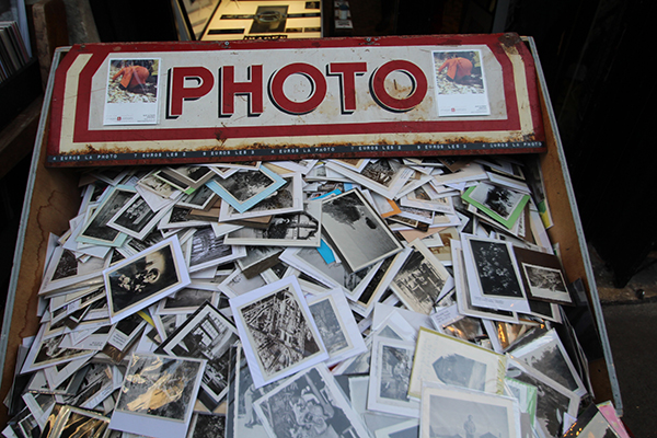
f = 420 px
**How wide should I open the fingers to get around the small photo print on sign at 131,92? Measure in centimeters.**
It's about 9.5 cm across.

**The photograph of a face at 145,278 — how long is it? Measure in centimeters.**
Estimated 11.0 cm.

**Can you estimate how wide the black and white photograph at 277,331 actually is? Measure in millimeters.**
My estimate is 86 mm.

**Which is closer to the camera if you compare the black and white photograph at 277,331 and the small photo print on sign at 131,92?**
It looks like the black and white photograph is nearer.

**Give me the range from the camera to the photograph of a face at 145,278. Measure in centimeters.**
Looks like 52.3 cm.

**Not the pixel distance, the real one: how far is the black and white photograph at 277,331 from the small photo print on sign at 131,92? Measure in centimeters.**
~39.9 cm

